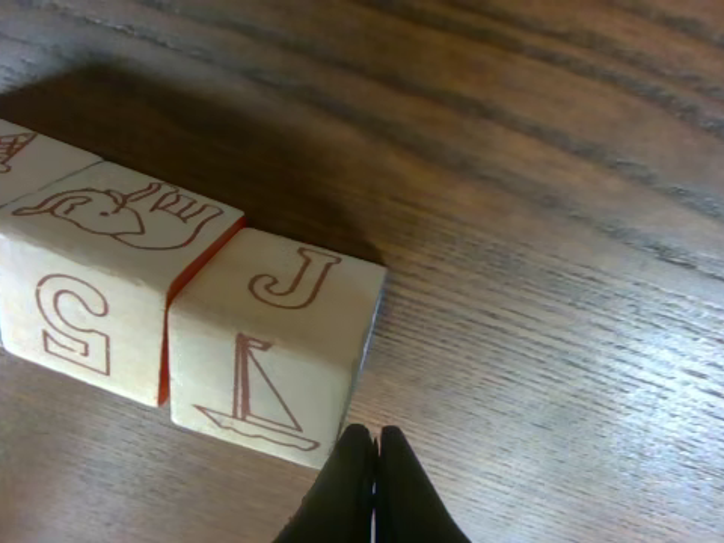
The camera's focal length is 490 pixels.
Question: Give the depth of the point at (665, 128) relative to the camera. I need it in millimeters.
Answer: 76 mm

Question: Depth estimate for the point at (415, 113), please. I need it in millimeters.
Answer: 83 mm

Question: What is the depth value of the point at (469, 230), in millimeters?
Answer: 91 mm

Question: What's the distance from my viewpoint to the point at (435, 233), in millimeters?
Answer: 93 mm

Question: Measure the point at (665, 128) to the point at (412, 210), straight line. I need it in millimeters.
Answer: 43 mm

